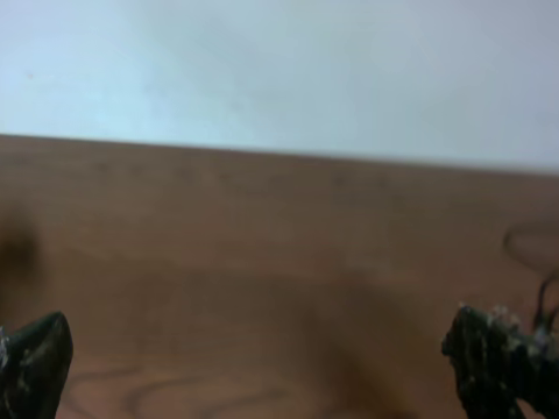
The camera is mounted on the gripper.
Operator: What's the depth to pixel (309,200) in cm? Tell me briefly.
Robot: Measured from the camera, pixel (309,200) is 74.8 centimeters away.
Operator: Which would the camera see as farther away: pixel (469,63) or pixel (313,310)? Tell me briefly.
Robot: Between pixel (469,63) and pixel (313,310), the greater distance from the camera belongs to pixel (469,63).
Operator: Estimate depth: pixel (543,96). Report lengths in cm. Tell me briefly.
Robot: In this image, the depth of pixel (543,96) is roughly 71.3 centimeters.
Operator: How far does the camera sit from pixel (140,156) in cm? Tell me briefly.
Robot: The camera is separated from pixel (140,156) by 86.4 centimeters.
